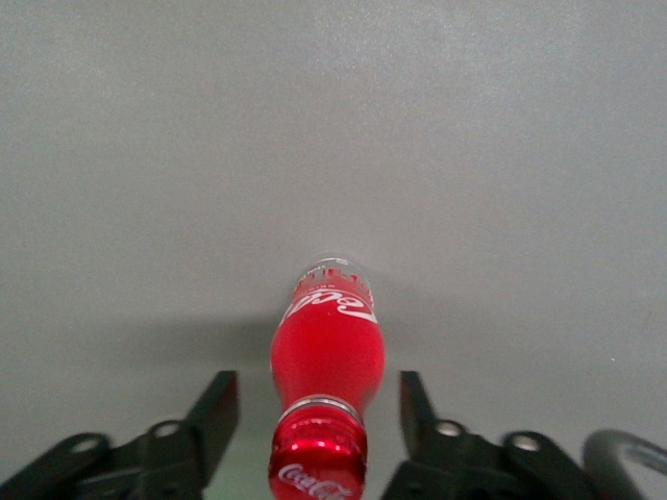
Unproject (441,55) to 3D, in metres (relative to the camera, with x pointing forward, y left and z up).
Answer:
(0.261, -0.067, 0.128)

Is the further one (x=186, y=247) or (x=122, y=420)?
(x=122, y=420)

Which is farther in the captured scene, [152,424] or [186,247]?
[152,424]

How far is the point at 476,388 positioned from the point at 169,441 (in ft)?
0.842

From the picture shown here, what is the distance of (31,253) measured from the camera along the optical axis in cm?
27.9

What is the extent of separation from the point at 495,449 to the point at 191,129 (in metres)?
0.252

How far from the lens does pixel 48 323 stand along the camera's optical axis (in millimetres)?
288

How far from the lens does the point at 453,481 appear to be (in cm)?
7.8

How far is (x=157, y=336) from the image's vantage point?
291 mm

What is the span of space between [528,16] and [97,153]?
0.298 m

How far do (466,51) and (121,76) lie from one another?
0.226m

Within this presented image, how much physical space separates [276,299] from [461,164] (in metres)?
0.159

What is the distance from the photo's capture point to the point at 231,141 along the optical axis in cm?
26.8

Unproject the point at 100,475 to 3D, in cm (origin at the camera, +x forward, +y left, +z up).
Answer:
(9.5, 5.7, -5.4)

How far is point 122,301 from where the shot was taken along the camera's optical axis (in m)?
0.286

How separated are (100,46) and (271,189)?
141 millimetres

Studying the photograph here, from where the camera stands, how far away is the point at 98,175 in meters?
0.270

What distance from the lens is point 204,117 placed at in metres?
0.265

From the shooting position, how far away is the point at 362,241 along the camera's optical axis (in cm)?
28.2

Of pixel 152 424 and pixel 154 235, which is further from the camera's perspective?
pixel 152 424

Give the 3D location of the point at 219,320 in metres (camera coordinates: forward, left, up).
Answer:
(0.289, 0.086, -0.050)
